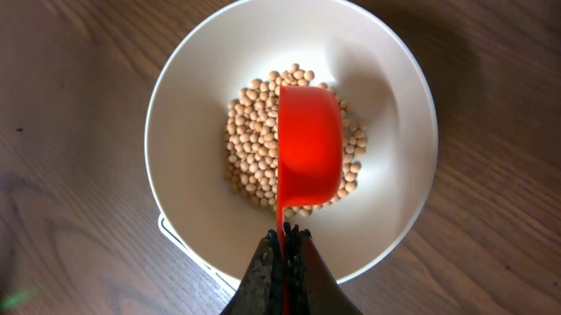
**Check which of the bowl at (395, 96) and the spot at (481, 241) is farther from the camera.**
The spot at (481, 241).

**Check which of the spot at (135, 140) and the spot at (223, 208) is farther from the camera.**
The spot at (135, 140).

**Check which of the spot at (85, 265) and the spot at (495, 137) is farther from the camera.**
The spot at (85, 265).

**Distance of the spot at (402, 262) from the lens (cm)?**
23.6 cm.

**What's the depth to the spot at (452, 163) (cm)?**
22.6 cm.

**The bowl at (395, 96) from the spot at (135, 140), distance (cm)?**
26.3 cm.

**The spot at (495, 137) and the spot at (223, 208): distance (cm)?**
21.6 cm.

